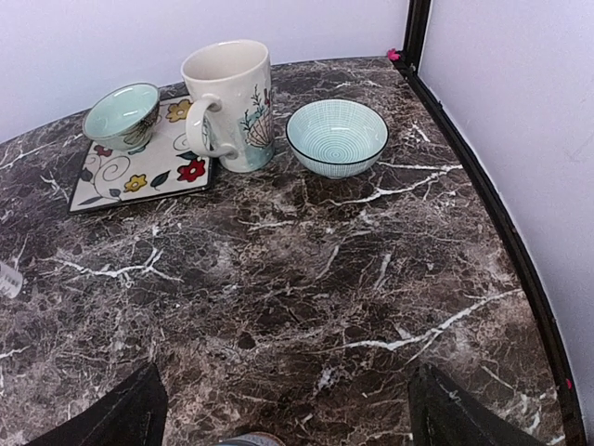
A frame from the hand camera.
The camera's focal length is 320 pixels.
1. Compared to the white bottle, is the mug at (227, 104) more to the left or to the right in this photo?
right
2. Image question: is the white bottle up or down from the mug?
down
